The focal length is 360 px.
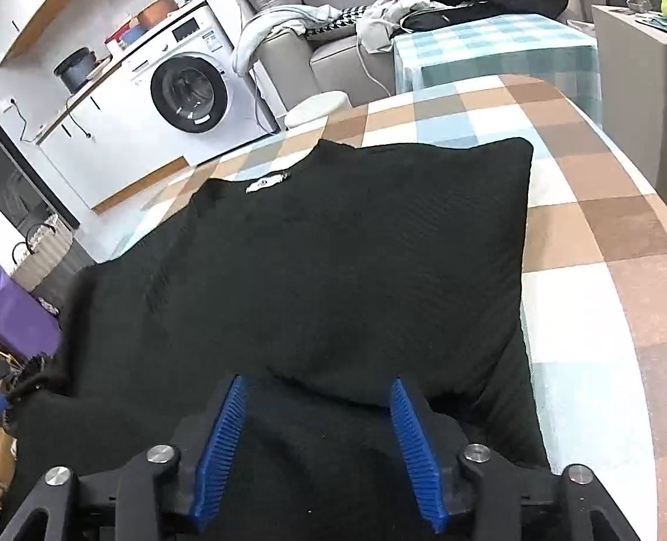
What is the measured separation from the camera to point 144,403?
0.233 metres

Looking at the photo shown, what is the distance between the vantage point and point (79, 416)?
22.7 cm

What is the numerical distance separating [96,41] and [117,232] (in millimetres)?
1657

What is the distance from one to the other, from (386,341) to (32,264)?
1.587 metres

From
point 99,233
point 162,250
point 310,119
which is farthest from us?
point 99,233

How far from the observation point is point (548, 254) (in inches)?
7.85

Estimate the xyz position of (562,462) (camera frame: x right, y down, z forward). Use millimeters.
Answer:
(103, 82, 121)

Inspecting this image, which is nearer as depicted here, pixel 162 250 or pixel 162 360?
pixel 162 360

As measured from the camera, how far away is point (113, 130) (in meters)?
1.984

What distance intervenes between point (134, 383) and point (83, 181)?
288.3cm

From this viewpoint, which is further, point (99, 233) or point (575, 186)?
point (99, 233)

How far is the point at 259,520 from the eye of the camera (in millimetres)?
137

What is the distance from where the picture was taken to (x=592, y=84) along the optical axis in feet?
2.327

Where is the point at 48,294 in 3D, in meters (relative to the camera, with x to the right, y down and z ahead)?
(-1.256, 0.083, 1.252)

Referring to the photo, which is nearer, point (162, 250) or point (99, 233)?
point (162, 250)

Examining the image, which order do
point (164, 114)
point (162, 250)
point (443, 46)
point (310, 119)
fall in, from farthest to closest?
point (164, 114), point (310, 119), point (443, 46), point (162, 250)

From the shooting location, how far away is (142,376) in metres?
0.255

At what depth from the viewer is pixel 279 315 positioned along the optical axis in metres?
0.240

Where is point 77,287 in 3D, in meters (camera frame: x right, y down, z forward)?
(-0.336, 0.017, 0.395)

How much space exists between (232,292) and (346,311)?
10.7cm

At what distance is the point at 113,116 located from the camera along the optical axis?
6.226 ft

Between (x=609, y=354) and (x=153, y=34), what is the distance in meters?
2.183

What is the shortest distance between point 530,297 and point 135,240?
1.699ft
